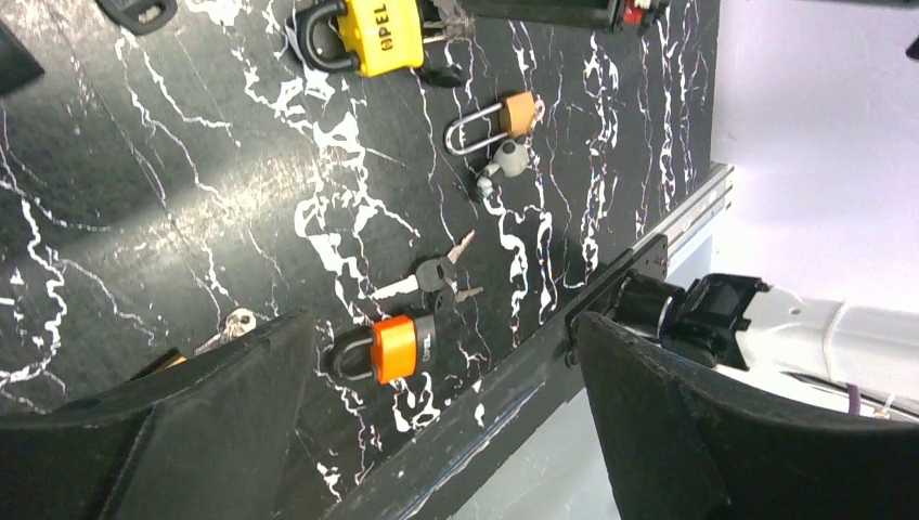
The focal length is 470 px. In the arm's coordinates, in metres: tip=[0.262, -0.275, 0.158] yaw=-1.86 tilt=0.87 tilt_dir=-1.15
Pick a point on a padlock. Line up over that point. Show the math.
Padlock: pixel (515, 108)
Where the gripper would land: (264, 225)
Gap right in the image ≈ 0.182 m
Gap up in the image ≈ 0.056 m
Image right, in the arm's axes = (cos(yaw), sin(yaw)) = (cos(-1.86), sin(-1.86)) = (-0.285, -0.958)
Image up, in the arm's axes = (-sin(yaw), cos(yaw)) = (0.958, -0.285)
Move = gap right × image right + gap up × image up = 0.182 × (-0.285, -0.958) + 0.056 × (0.958, -0.285) = (0.002, -0.190) m
Target = tip + move = (0.262, -0.275) + (0.002, -0.190) = (0.264, -0.465) m
Length of the move = √(0.002² + (-0.190)²) = 0.190 m
Lined up before moving (within 0.02 m)? 0.190 ≥ 0.02, so no
